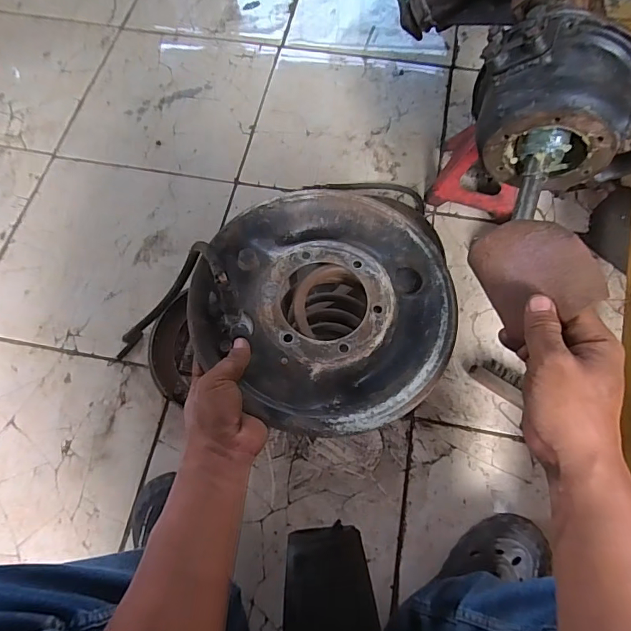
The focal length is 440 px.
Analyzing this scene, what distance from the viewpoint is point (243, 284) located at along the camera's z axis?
0.467 m

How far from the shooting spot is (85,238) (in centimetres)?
85.0

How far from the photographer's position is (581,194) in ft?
2.851

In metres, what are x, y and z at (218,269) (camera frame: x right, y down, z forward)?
(-0.093, -0.044, 0.420)

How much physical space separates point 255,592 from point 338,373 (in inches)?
16.23

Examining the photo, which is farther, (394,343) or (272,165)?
(272,165)

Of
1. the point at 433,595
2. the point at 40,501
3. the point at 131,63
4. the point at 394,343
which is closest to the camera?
the point at 394,343

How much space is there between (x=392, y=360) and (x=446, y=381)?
328 mm

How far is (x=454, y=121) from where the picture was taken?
94.2cm

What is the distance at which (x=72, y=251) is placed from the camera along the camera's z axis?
842mm

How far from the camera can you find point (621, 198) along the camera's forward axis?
850 millimetres

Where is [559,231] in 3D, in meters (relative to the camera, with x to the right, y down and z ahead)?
(0.184, -0.063, 0.330)

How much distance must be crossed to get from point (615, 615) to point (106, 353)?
0.760 metres

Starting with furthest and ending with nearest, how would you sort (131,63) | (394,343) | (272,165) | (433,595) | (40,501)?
(131,63) > (272,165) > (40,501) > (433,595) > (394,343)

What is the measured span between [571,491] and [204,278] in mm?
361

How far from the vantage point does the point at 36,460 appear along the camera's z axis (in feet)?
2.327

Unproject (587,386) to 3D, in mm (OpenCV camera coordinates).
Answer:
(174, 46, 280)

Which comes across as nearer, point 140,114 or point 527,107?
point 527,107

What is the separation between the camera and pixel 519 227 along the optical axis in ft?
1.162

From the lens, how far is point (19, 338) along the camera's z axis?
0.780 metres

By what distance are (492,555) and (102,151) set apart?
1.023 m

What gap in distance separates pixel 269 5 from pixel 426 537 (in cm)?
119.6

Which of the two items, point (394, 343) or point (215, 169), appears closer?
point (394, 343)
